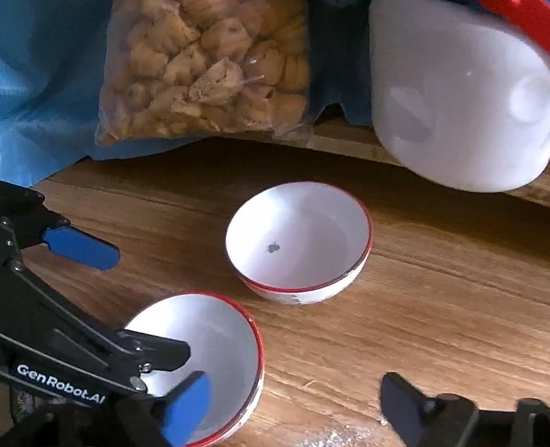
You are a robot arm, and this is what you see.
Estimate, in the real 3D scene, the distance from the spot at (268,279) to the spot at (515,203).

20.5 cm

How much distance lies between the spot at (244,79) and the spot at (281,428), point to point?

19.2 cm

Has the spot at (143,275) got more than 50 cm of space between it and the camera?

no

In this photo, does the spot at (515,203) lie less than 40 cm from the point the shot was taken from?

yes

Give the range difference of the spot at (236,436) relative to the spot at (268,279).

-6.2 cm

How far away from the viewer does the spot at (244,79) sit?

20.4 cm

